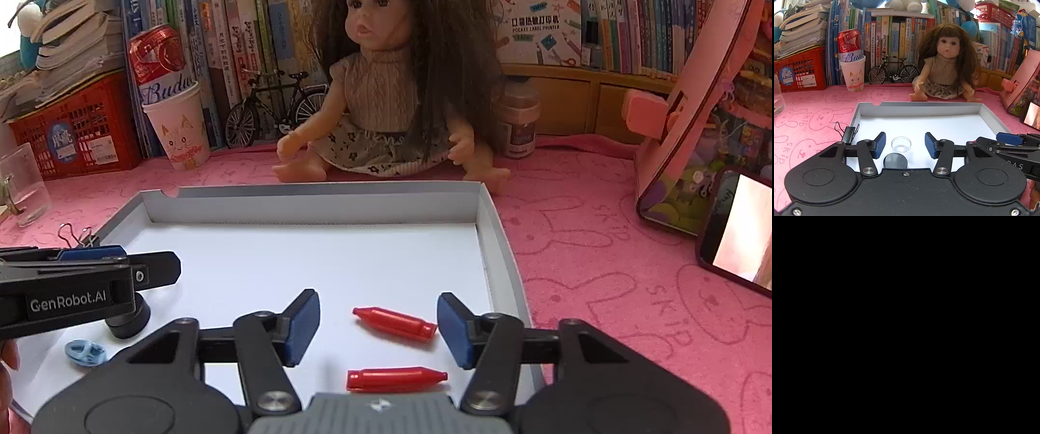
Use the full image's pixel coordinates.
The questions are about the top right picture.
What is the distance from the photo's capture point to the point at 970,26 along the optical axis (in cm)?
34.2

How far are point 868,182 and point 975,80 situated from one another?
1.432ft

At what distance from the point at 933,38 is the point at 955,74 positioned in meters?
0.121

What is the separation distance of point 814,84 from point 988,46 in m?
0.666

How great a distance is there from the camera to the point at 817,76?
325mm

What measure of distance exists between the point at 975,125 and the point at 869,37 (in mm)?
398

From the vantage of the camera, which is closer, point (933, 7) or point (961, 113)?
point (961, 113)

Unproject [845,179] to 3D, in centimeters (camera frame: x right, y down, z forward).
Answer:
(-3.1, 3.7, 4.8)

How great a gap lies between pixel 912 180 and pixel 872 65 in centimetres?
40.0

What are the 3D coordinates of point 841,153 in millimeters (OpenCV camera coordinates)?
(-46, 34, 74)

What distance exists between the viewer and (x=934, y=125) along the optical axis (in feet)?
0.803

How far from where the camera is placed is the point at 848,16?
0.283 meters

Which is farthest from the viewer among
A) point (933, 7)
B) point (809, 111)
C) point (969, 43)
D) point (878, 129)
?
point (933, 7)

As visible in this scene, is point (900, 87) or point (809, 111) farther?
point (900, 87)

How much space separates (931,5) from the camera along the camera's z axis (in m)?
0.336

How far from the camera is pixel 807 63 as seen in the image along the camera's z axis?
0.297 metres

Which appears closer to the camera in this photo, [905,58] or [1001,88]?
[905,58]

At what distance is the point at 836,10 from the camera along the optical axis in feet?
0.810

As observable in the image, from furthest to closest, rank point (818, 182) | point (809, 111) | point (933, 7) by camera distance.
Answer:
point (933, 7)
point (809, 111)
point (818, 182)

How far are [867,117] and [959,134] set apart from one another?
18.8 cm

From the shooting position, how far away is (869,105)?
240 mm

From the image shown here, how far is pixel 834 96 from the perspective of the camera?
31.9 centimetres

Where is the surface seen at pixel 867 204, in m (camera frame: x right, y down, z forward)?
(-0.016, 0.041, 0.036)
